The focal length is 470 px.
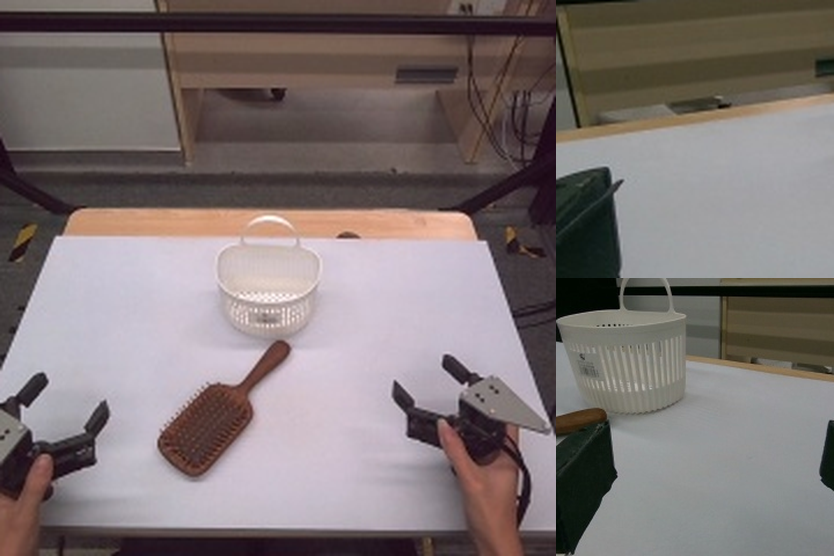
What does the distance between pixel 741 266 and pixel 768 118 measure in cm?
24.3

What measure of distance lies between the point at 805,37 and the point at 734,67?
0.863 ft

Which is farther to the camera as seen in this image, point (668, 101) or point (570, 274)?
point (668, 101)

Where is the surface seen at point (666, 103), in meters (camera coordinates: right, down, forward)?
(-0.086, -0.114, 1.563)

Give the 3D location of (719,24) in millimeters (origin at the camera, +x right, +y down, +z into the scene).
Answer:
(82, -359, 1482)

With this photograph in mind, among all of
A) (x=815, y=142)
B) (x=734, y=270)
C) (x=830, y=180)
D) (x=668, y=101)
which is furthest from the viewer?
(x=668, y=101)

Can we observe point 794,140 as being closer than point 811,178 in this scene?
No

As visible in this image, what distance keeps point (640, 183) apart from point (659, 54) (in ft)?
3.820

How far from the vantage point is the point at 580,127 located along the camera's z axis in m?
1.511

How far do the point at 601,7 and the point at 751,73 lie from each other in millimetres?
502

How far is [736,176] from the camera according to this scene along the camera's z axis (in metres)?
0.358

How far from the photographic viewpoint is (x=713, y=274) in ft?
0.826

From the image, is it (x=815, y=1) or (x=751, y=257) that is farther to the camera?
(x=815, y=1)

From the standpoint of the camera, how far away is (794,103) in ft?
1.860

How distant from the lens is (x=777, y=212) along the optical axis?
0.303m

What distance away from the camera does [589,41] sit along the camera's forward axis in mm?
1440

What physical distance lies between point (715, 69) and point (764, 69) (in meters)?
0.170

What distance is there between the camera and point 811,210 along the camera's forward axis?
0.299m

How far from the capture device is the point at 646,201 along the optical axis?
1.101ft

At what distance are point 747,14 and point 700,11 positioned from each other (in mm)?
151

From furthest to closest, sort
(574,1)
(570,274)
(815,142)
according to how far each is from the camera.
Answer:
1. (574,1)
2. (815,142)
3. (570,274)

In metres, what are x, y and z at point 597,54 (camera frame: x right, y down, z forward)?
(-0.276, -0.248, 1.458)

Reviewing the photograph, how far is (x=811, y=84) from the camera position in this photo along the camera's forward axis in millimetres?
1627
